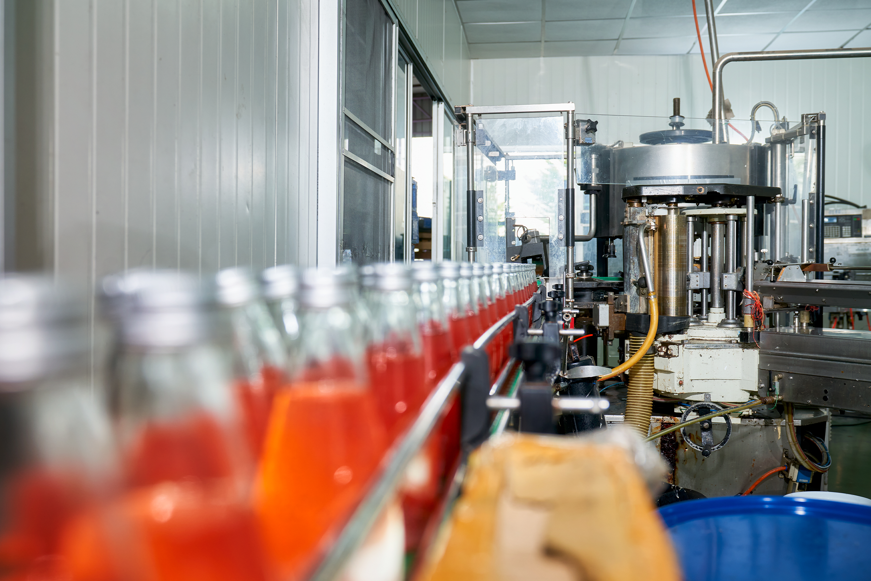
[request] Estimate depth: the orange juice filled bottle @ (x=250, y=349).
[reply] 51.2 cm
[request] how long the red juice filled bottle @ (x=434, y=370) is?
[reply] 21.9 cm
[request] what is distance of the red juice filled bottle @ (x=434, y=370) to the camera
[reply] 61.9 cm
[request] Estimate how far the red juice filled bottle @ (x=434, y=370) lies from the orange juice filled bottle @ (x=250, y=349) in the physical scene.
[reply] 16.4 cm
